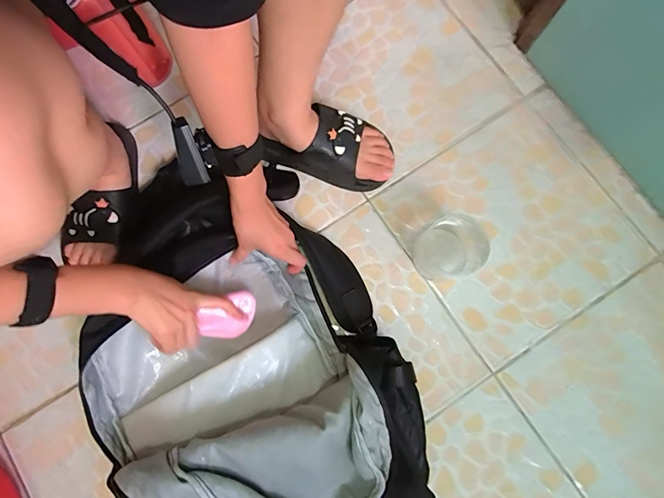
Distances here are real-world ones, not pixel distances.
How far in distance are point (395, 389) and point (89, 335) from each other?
37.9 centimetres

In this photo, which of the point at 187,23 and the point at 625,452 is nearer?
the point at 187,23

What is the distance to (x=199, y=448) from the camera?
430 millimetres

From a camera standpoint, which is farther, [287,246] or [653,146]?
[653,146]

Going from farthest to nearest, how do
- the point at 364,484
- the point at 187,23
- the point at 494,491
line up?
the point at 494,491, the point at 364,484, the point at 187,23

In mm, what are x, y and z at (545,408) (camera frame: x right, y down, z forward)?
(287, 216, 547)

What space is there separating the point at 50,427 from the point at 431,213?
1.988ft

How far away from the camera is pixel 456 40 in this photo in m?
0.653

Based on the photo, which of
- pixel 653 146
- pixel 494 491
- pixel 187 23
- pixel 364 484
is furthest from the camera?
pixel 653 146

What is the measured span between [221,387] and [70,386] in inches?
8.53

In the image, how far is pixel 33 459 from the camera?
0.483 m

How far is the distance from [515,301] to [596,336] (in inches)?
4.57

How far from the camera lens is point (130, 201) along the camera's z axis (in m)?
0.528

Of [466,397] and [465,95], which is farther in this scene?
[465,95]

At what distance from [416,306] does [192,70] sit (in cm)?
41.5

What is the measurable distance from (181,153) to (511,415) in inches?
21.18

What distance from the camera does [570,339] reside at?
0.566 m

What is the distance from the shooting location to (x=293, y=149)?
547 millimetres

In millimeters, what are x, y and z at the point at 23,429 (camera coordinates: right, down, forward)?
(-410, 239, 486)

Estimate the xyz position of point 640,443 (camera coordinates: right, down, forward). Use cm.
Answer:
(40.9, 25.9, 54.8)

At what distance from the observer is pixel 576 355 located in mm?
564

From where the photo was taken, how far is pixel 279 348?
0.506 m

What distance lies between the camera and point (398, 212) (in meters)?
0.592
